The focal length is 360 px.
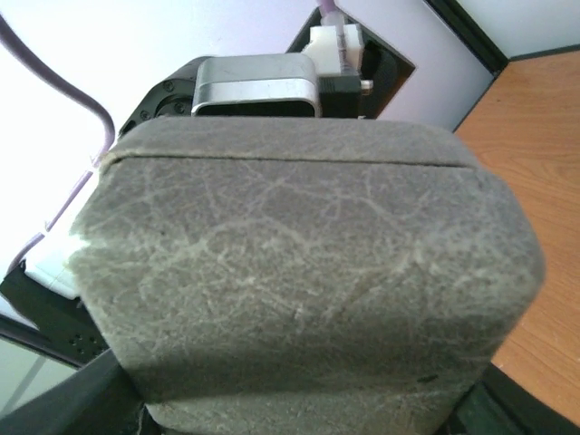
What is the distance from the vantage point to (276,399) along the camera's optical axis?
0.224ft

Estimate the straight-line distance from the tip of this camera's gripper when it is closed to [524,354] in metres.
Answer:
0.373

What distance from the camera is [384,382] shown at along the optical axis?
6.3 centimetres

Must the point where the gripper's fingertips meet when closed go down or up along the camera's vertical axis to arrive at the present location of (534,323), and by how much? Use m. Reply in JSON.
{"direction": "down", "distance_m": 0.081}

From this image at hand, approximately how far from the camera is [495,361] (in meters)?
0.379

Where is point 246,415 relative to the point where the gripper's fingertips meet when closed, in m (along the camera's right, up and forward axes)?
(-0.010, -0.009, -0.022)

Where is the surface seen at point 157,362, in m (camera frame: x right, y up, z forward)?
(-0.023, -0.026, 0.062)

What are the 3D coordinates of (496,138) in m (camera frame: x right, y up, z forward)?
(0.342, 0.128, 0.582)

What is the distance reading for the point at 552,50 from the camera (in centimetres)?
60.4

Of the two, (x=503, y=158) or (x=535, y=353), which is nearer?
(x=535, y=353)

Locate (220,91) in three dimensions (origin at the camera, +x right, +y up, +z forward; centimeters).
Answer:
(-2.2, 3.9, 11.2)

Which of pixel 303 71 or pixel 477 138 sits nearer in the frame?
pixel 303 71

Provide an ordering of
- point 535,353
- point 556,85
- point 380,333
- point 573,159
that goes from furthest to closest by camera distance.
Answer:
point 556,85
point 573,159
point 535,353
point 380,333

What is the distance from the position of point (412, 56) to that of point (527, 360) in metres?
0.586

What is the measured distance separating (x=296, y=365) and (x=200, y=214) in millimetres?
31

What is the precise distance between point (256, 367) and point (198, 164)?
1.40 inches

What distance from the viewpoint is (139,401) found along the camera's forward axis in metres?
0.076

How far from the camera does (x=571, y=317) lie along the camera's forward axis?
344 mm

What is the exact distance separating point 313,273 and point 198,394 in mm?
40

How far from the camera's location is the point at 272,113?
0.116m

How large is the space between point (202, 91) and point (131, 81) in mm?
616

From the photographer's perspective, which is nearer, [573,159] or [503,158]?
[573,159]

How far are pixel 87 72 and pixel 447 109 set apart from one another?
2.312ft

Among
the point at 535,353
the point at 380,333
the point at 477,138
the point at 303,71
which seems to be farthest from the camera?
the point at 477,138

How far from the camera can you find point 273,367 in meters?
0.061

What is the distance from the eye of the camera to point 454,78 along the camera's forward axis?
0.735 meters

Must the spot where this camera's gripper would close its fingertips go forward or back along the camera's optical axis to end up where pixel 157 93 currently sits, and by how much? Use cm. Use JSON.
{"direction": "forward", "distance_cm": 11.4}
